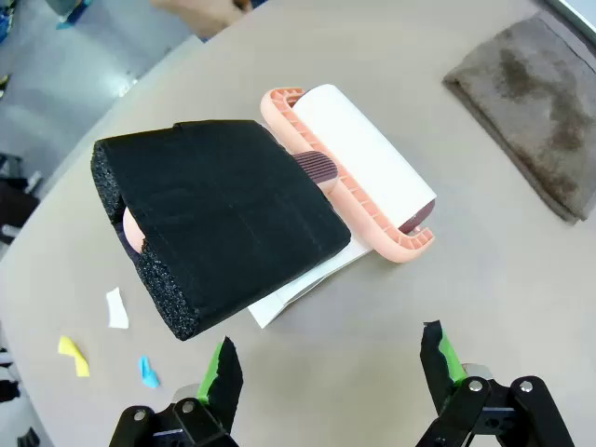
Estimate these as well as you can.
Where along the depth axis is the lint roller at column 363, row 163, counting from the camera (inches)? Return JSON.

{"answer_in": 7.4}

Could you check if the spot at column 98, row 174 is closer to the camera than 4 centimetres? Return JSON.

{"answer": false}

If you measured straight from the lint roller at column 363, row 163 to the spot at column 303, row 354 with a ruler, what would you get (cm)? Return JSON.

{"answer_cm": 14.0}

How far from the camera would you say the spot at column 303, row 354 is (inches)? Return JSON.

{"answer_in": 9.2}

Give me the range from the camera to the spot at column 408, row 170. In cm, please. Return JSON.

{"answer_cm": 18.6}

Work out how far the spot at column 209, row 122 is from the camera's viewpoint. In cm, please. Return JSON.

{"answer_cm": 14.2}

